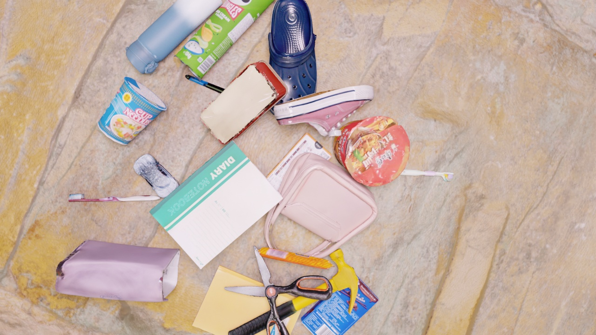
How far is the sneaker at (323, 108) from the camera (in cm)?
84.9
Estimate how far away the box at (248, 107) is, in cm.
83.5
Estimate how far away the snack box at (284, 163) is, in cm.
91.1
